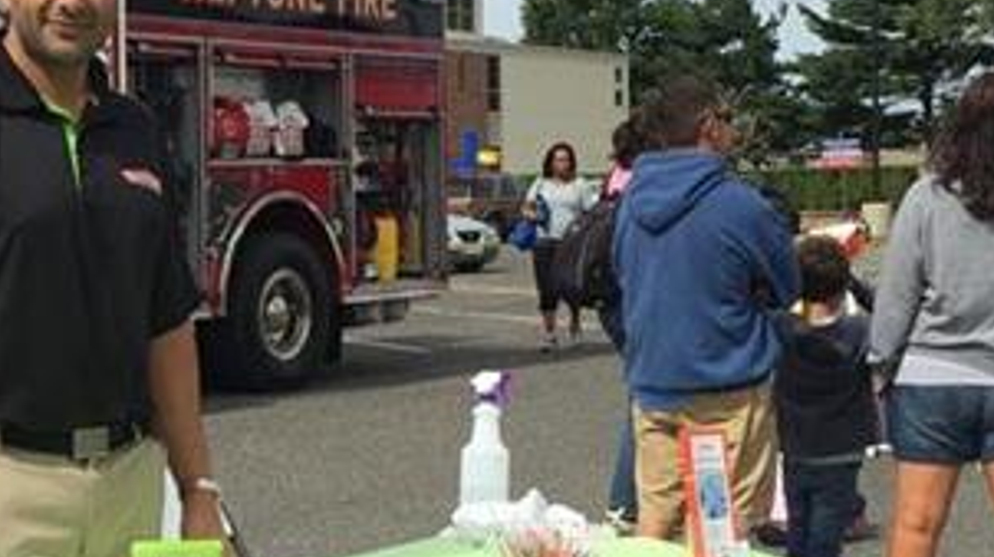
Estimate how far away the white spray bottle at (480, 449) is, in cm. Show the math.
Opposite edges: (485, 368), (485, 512)
Physical size ≈ 27.4 cm
Apparent size = 512 − 368 = 144 px
Focal length ≈ 2140 px
Distance from the camera = focal length × physical size ÷ apparent size = 2140 × 27.4 ÷ 144 = 407.2 cm
